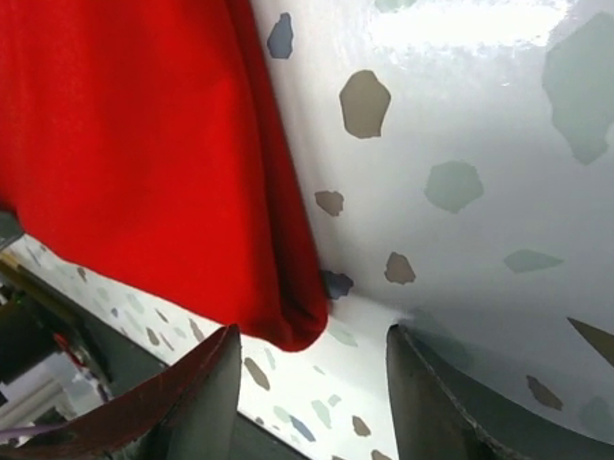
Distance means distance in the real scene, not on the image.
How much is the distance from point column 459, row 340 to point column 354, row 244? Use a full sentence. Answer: Point column 354, row 244 lies at a distance from point column 459, row 340 of about 3.6 cm.
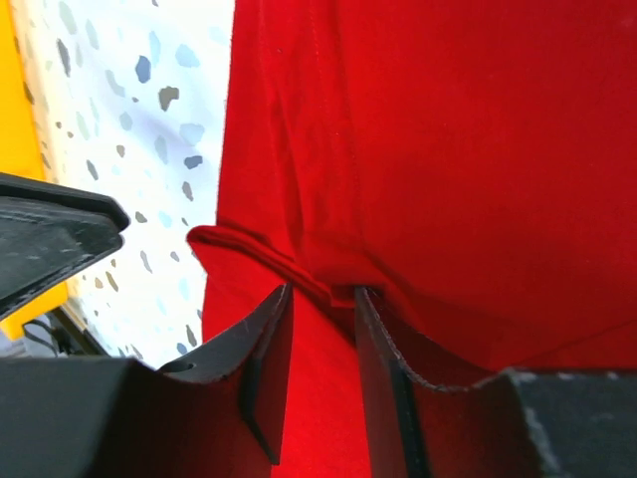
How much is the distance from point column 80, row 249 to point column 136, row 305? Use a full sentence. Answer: Point column 136, row 305 lies at a distance from point column 80, row 249 of about 21.1 cm.
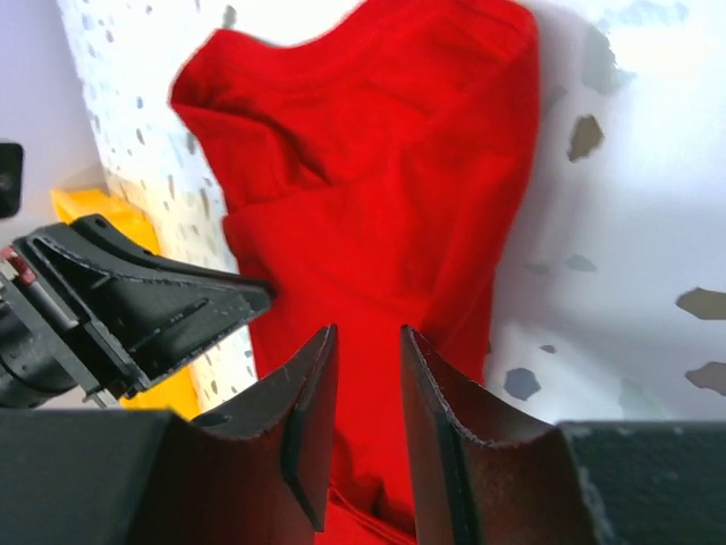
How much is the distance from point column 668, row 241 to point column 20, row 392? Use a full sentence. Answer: Point column 20, row 392 lies at a distance from point column 668, row 241 of about 30.6 cm.
